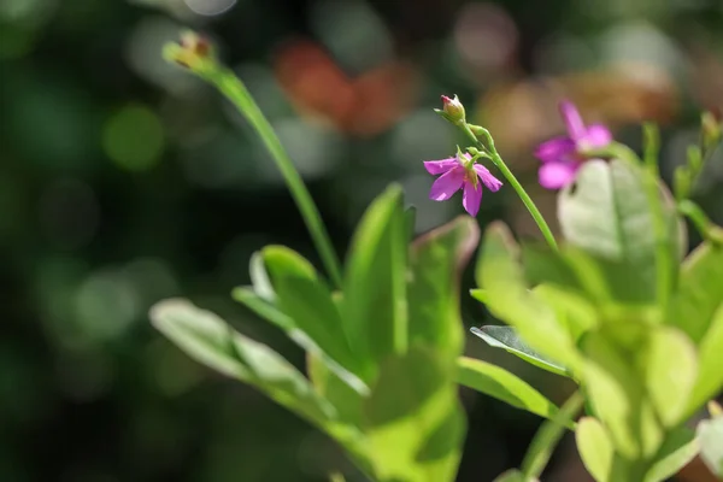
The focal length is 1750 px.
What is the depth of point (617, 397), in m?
0.308
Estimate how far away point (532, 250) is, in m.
0.311
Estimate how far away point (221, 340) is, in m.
0.349
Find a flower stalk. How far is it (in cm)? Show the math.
Position in the image: (248, 107)
Edge pixels: (188, 35), (340, 286)
Size in the image = √((340 - 188)² + (286 - 35)²) = 293 px
Actual size ≈ 7.5 cm
Distance = focal length × actual size / size in the image = 1750 × 7.5 / 293 = 44.8 cm
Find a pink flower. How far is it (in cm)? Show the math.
Position in the image: (569, 148)
Edge pixels: (542, 186), (585, 125)
Size in the image = √((585 - 542)² + (186 - 125)²) = 75 px
Actual size ≈ 1.9 cm
Distance = focal length × actual size / size in the image = 1750 × 1.9 / 75 = 44.3 cm
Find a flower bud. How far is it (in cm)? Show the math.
Position in the image: (190, 52)
Edge pixels: (163, 51), (212, 53)
Size in the image = √((212 - 163)² + (53 - 51)²) = 49 px
Actual size ≈ 1.4 cm
Distance = focal length × actual size / size in the image = 1750 × 1.4 / 49 = 50.0 cm
